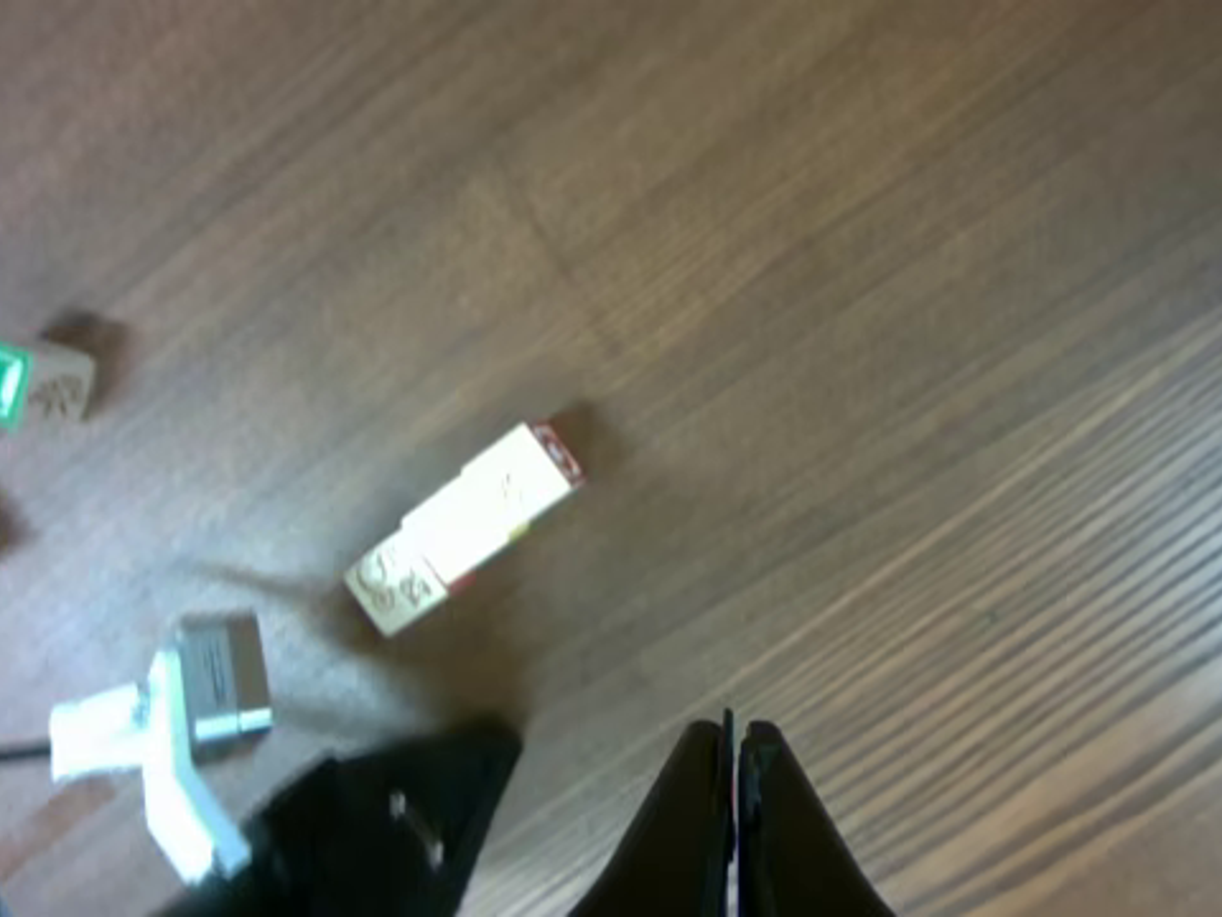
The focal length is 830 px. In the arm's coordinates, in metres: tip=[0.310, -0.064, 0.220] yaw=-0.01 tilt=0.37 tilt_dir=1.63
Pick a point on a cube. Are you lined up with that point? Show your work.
Cube: pixel (14, 383)
Spot straight below the gripper: (750, 508)
Offset right in the picture ≈ -0.275 m
Offset up in the picture ≈ 0.047 m
Picture right, in the arm's axes = (cos(yaw), sin(yaw)) = (cos(-0.01), sin(-0.01)) = (1.000, -0.010)
Picture up, in the arm's axes = (-sin(yaw), cos(yaw)) = (0.010, 1.000)
Move = offset right * picture right + offset up * picture up = -0.275 * (1.000, -0.010) + 0.047 * (0.010, 1.000) = (-0.275, 0.050) m
Target = tip + move = (0.310, -0.064) + (-0.275, 0.050) = (0.035, -0.014) m
Length of the move = sqrt((-0.275)^2 + 0.050^2) = 0.280 m
Lined up (within 0.02 m)? 0.280 >= 0.02, so no
